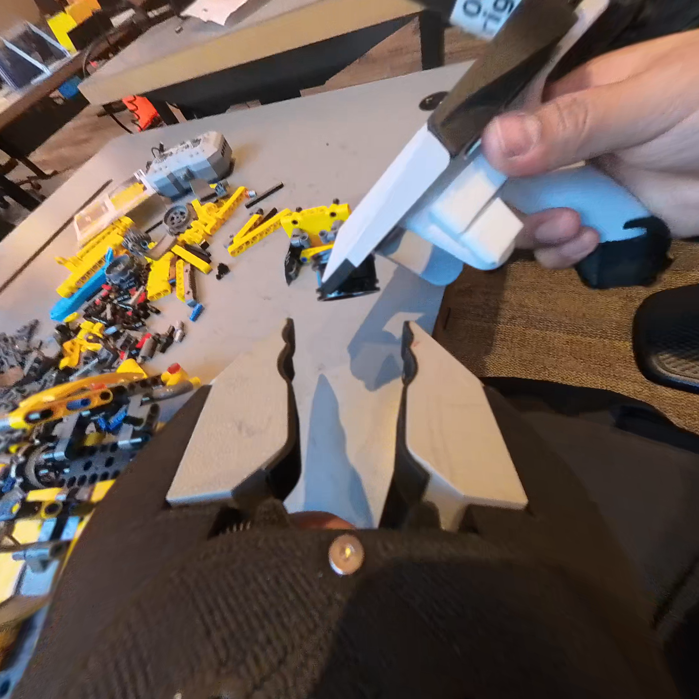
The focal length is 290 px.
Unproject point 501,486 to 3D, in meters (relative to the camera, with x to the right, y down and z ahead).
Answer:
(0.033, 0.030, 0.064)

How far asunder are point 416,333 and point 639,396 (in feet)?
2.953

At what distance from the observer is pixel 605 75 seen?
0.111 m

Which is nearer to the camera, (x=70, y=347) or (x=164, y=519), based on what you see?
(x=164, y=519)

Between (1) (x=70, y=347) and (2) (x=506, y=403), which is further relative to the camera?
(1) (x=70, y=347)

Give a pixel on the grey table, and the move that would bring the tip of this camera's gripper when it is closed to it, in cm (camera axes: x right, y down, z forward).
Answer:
[340,151], offset (-0.9, -19.9, 16.5)

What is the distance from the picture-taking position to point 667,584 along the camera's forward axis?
0.547ft

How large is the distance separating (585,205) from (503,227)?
5.3cm

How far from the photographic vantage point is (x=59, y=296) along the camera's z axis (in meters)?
0.349

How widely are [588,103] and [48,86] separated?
2003 millimetres

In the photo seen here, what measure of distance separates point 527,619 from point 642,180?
0.172 metres

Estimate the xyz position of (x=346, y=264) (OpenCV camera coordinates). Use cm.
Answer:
(-0.1, -3.3, 11.5)

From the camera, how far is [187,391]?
7.38 inches

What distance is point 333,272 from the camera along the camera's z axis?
117 millimetres

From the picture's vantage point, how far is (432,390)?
90mm

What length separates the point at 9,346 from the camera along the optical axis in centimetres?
29.1

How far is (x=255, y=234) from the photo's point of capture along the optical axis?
27.6cm

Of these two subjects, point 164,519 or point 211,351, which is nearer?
point 164,519
